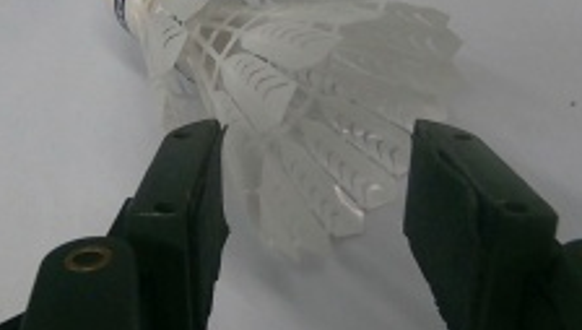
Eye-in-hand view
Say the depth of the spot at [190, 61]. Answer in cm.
12.2 cm
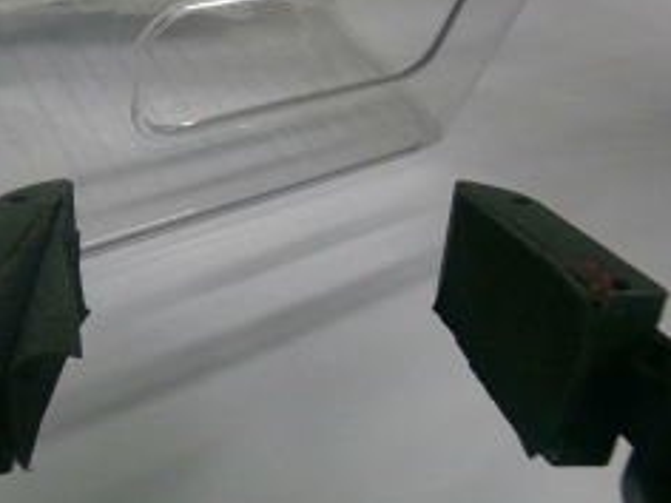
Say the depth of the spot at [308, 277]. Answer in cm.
17.2 cm
